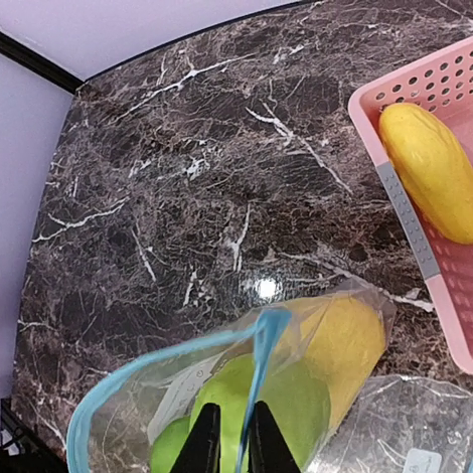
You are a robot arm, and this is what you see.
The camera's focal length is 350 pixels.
For the long yellow fruit at (435, 170), what's the left/right correction for the gripper?
[A] 0.133 metres left [B] 0.133 metres right
[B]
How should the TCP move, along its own three axes, to reach the pink basket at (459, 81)?
[A] 0.185 metres right, 0.112 metres down and 0.196 metres forward [B] 0.185 metres right, 0.112 metres up and 0.196 metres forward [C] 0.185 metres left, 0.112 metres down and 0.196 metres forward [D] 0.185 metres left, 0.112 metres up and 0.196 metres forward
[B]
how far is the long yellow fruit at (435, 170) off the gripper line vertically in the hand cam
[A] 0.044 metres down [B] 0.044 metres up
[B]
